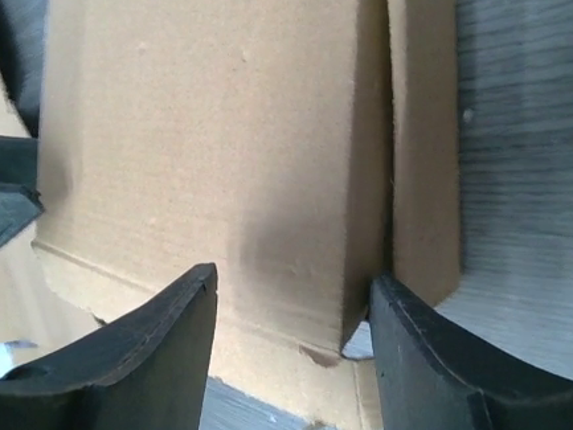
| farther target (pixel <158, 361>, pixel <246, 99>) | pixel <246, 99> |
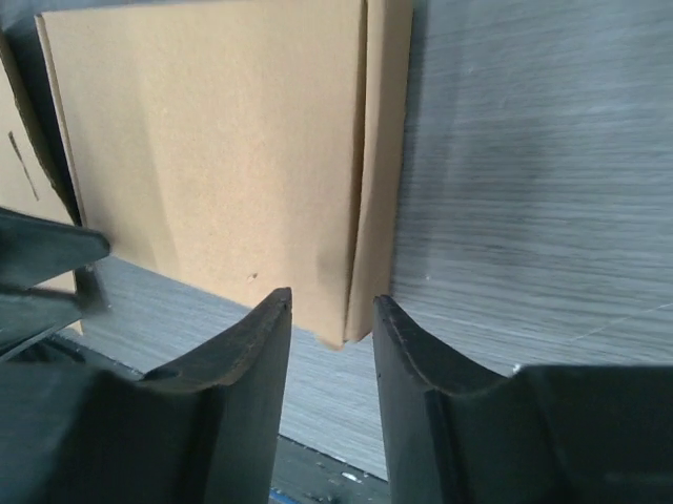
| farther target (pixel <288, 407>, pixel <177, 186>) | pixel <288, 407> |
